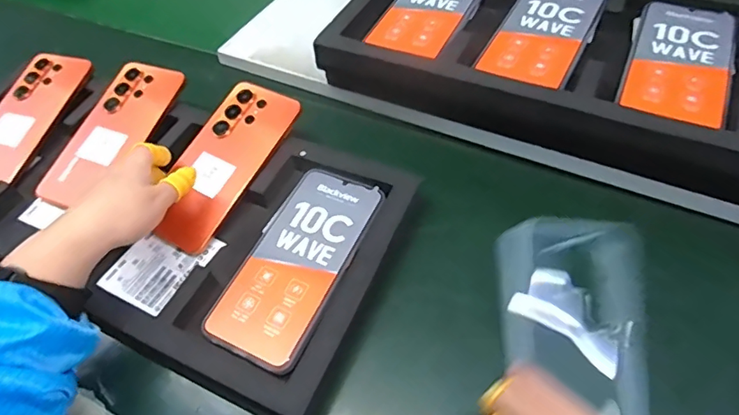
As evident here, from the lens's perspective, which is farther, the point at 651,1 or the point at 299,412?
the point at 651,1

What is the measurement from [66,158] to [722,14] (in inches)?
25.24

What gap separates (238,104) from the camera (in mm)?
484

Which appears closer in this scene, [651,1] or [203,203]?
[203,203]

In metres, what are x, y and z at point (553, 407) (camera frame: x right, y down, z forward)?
(0.099, 0.109, 0.277)

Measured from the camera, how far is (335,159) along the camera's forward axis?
18.26 inches

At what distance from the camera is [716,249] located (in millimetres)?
402

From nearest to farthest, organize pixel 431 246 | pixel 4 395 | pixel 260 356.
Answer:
pixel 4 395, pixel 260 356, pixel 431 246

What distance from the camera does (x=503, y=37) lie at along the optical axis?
476mm

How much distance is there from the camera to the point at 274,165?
45.4 cm

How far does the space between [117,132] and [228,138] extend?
118 mm

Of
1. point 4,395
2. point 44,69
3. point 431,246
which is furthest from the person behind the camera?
point 44,69

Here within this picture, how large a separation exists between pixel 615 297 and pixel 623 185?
0.436 feet

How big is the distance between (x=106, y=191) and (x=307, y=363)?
0.189 metres

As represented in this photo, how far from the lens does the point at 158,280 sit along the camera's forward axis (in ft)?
1.366

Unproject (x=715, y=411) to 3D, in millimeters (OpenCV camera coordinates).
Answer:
(230, 136, 344)

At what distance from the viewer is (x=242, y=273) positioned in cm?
40.1

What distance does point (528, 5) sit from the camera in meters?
0.508

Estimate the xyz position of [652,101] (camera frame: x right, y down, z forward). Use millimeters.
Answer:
(227, -85, 413)

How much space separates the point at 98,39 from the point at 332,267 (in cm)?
50.1

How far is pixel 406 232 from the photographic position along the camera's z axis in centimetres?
43.7

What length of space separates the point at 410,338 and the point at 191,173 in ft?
0.735

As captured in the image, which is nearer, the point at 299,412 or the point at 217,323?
the point at 299,412
